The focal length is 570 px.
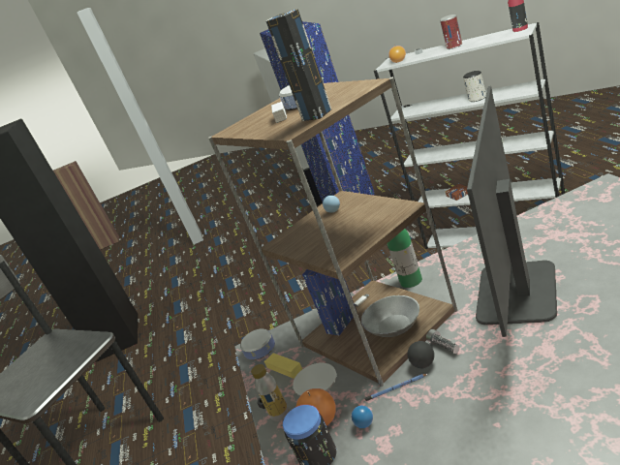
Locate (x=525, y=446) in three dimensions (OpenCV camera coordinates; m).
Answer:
(0.367, 0.364, 0.968)

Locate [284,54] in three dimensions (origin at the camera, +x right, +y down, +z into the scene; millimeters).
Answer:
(-44, -304, 974)

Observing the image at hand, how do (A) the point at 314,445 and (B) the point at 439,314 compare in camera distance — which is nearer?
(A) the point at 314,445

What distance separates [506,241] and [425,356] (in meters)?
0.306

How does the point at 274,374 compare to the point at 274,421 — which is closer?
the point at 274,421

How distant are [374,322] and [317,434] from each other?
1.255 ft

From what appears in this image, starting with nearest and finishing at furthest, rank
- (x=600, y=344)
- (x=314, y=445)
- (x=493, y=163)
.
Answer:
1. (x=314, y=445)
2. (x=600, y=344)
3. (x=493, y=163)

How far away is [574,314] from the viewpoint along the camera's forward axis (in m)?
1.194

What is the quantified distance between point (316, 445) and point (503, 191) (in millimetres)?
622

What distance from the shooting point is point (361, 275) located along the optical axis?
2.825 meters

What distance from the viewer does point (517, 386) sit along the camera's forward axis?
42.64 inches

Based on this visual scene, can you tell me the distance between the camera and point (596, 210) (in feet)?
4.887

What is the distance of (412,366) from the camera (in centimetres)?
122.4

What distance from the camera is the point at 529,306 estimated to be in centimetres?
124.6

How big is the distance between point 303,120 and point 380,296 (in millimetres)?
592

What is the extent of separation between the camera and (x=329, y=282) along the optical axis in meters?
1.338

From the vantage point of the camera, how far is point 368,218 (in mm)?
1234
